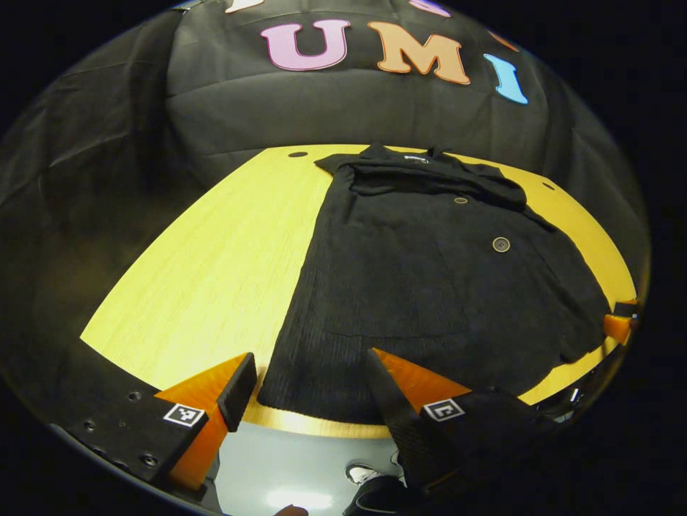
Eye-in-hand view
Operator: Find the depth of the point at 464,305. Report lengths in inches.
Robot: Roughly 6.6 inches.
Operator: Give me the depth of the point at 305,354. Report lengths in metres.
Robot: The depth is 0.138 metres.
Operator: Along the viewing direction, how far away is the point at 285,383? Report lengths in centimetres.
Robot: That's 12.0 centimetres.
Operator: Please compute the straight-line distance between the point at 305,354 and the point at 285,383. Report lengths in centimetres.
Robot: Roughly 2.7 centimetres in a straight line.
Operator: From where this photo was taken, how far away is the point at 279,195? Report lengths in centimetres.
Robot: Somewhere near 33.0 centimetres.
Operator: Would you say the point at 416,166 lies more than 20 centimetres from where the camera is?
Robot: yes
